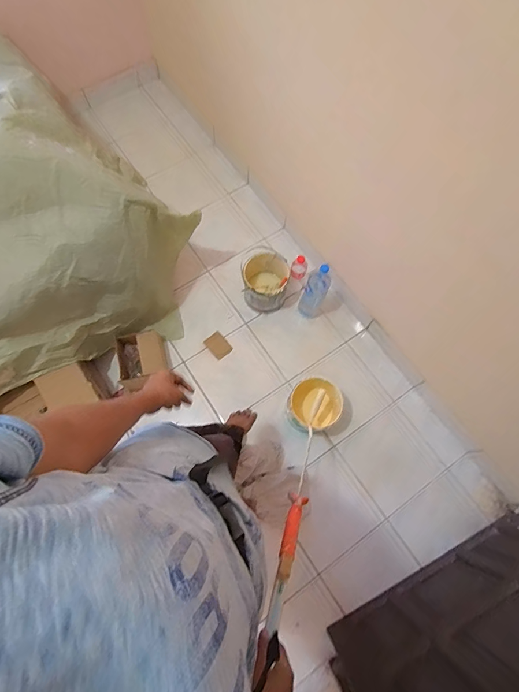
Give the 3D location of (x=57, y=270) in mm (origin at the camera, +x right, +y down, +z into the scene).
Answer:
(-585, -218, 1029)

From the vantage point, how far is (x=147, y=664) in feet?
0.576

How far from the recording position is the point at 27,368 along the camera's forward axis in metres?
1.174

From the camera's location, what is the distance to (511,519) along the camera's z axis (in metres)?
1.288

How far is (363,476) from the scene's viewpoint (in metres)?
1.405

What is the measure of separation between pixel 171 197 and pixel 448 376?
1622mm

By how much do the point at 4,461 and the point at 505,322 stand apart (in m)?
1.589

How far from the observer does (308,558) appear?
50.66 inches

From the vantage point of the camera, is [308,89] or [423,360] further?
[308,89]

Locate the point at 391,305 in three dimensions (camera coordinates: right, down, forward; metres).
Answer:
(0.635, -0.196, 1.708)

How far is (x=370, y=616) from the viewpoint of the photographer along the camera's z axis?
115.2 centimetres

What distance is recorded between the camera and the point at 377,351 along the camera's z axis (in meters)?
1.558

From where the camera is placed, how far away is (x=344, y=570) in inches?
50.33

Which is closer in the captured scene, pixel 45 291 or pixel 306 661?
pixel 45 291

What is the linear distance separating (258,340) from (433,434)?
80.6 centimetres

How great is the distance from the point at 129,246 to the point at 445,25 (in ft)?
6.057

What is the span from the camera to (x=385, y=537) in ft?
4.310

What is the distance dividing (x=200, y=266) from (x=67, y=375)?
72.9 centimetres

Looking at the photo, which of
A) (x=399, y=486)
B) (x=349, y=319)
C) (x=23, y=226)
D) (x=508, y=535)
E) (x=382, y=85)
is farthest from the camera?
(x=382, y=85)

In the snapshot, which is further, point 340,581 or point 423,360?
point 423,360

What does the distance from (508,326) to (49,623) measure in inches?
62.31

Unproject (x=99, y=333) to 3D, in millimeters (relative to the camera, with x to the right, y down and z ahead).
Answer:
(-603, -47, 1337)

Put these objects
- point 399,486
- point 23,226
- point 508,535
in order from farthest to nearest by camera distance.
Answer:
point 399,486 > point 508,535 > point 23,226
